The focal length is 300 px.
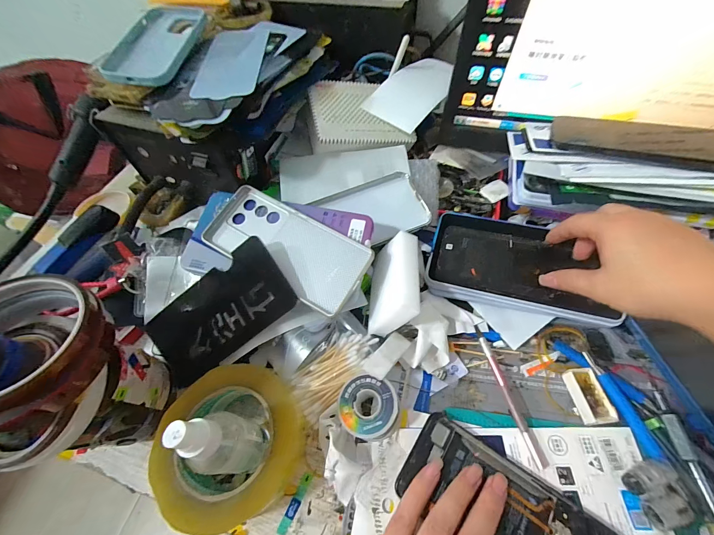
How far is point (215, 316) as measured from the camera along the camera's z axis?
0.30 m

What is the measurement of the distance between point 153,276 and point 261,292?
6.27 inches

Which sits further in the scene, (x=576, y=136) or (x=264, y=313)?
(x=576, y=136)

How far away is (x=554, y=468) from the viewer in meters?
0.26

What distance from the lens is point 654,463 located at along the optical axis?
0.803 ft

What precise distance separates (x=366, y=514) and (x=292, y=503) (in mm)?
66

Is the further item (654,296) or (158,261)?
(158,261)

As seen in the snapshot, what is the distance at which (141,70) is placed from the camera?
1.163 ft

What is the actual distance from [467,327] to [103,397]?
0.32 m

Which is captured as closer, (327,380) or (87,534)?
(327,380)

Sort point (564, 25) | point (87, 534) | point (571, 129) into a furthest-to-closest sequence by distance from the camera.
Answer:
point (87, 534), point (571, 129), point (564, 25)

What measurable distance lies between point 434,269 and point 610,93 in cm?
26.9

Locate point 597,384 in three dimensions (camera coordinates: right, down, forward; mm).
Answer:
(227, 111, 287)

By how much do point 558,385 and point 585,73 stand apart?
328 mm

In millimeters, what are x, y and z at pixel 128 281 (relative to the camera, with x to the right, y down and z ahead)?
(-273, 17, 362)

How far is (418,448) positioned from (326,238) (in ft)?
0.69

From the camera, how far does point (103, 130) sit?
396 mm

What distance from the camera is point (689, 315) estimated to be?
7.77 inches

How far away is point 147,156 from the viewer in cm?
41.5

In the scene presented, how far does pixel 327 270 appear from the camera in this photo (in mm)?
297

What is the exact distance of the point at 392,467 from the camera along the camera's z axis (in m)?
0.27

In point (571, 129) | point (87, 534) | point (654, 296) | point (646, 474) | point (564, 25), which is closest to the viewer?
point (654, 296)

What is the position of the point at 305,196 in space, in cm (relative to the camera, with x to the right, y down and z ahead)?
(-6.2, -8.5, 36.5)
